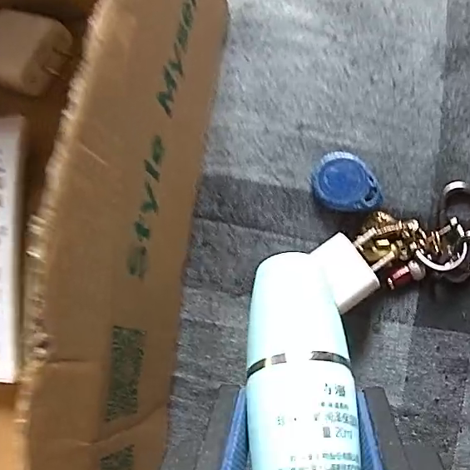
- To drag the blue tag seen at <346, 183> toward the middle of the image, which side of it do you hold, right or left? Answer in JSON.
- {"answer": "left"}
- Would the blue tag seen at <346, 183> need a longer hook than the pale blue bottle seen at <304, 418> to pull it in to the camera? Answer in JSON.
- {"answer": "yes"}
- The small white plug seen at <348, 270> would end up on which side, left or right, if the picture were turned through 360°? Answer in JSON.
- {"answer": "right"}
